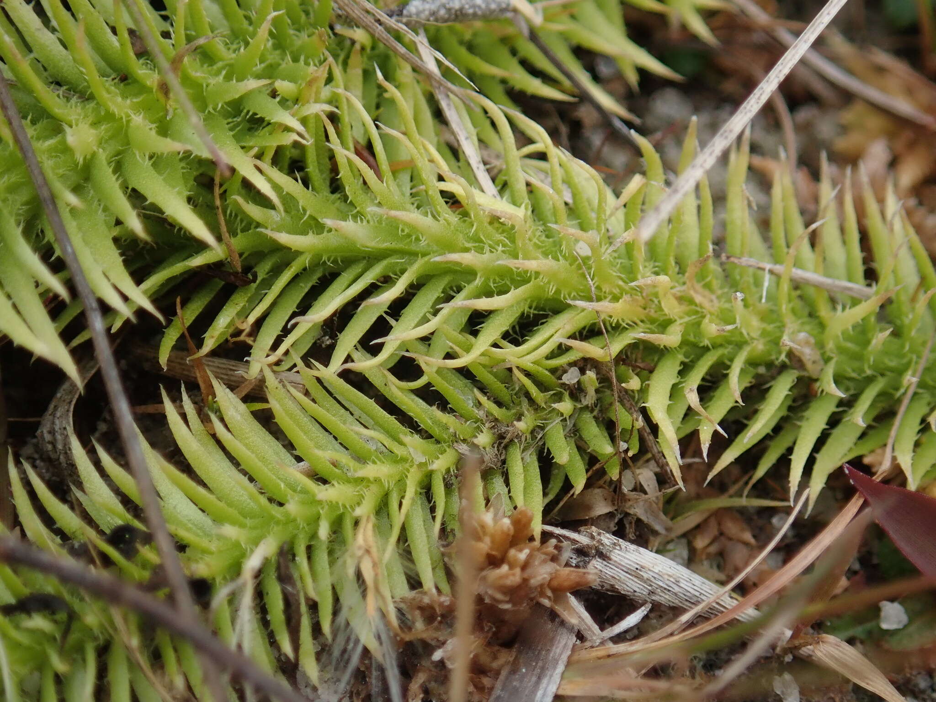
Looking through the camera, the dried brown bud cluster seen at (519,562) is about 5 centimetres away.
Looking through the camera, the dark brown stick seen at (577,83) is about 6 centimetres away.
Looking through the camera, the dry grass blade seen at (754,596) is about 5 centimetres away.
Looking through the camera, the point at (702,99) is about 7 centimetres away.
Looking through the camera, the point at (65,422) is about 6 centimetres away.
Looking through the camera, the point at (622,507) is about 6 centimetres away.
